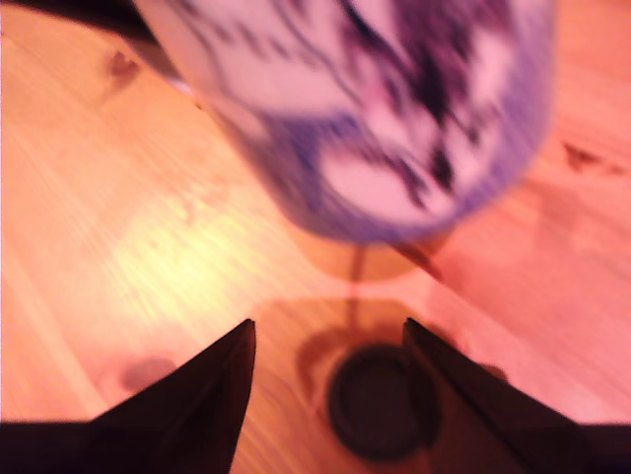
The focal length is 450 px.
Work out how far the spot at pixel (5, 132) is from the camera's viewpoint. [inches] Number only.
12

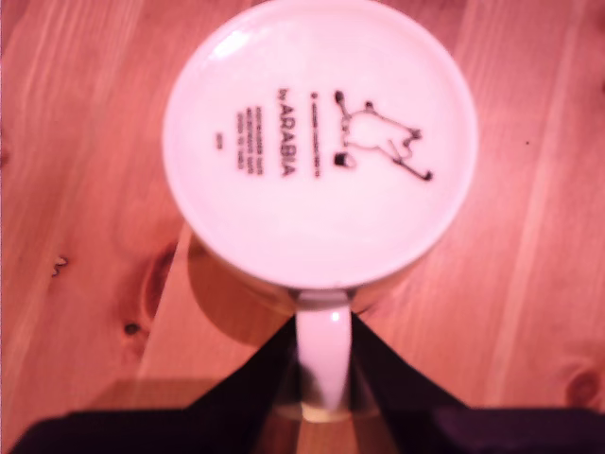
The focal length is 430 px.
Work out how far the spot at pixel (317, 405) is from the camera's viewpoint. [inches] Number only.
4

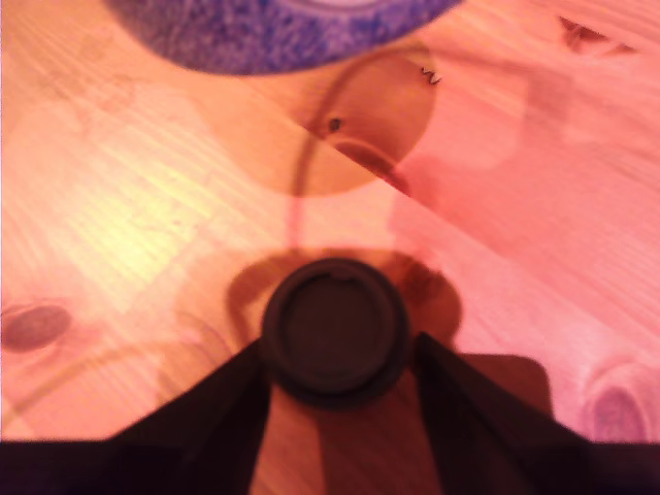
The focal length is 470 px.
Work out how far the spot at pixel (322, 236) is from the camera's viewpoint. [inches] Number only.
6

